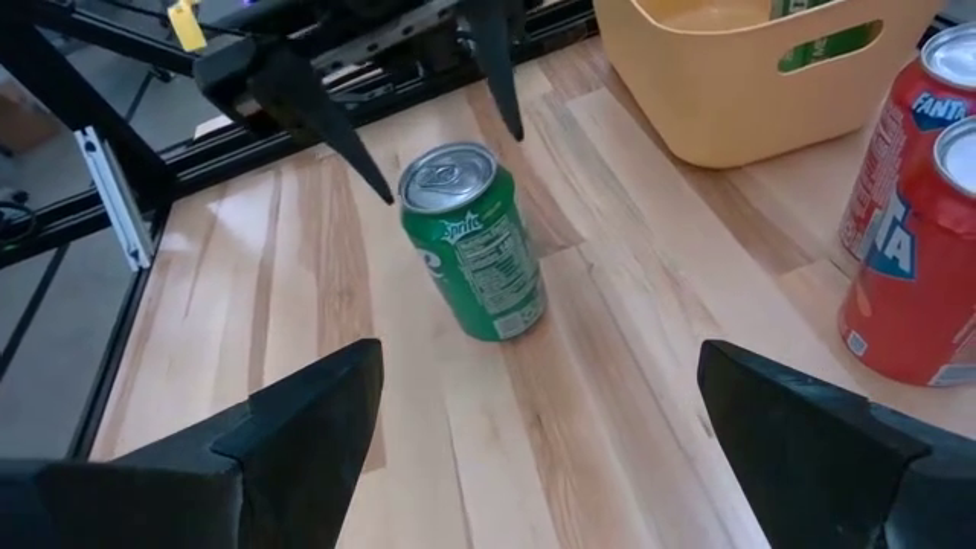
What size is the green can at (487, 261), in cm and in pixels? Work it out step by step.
Real size: about 12.8 cm
Edges: (432, 150), (523, 331)
Size in pixels = sqrt((523 - 432)^2 + (331 - 150)^2) = 203 px
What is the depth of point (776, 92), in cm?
31.3
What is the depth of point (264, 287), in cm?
44.2
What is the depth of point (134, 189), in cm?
54.9
